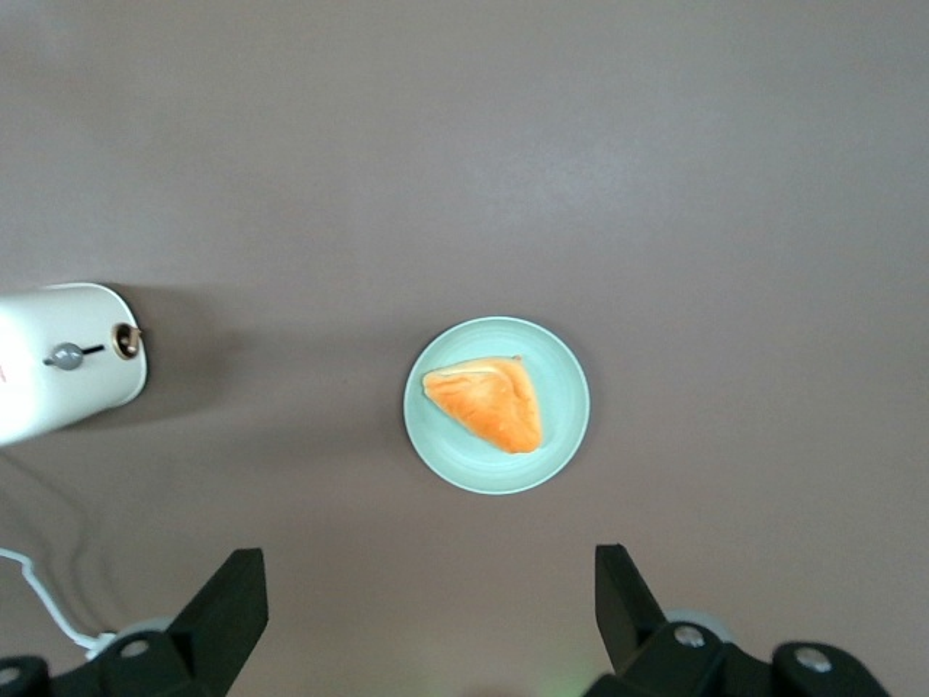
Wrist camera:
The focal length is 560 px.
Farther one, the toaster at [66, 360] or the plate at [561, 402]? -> the plate
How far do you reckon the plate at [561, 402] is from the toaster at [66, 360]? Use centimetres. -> 47.0 centimetres
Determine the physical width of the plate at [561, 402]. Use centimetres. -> 20.2 centimetres
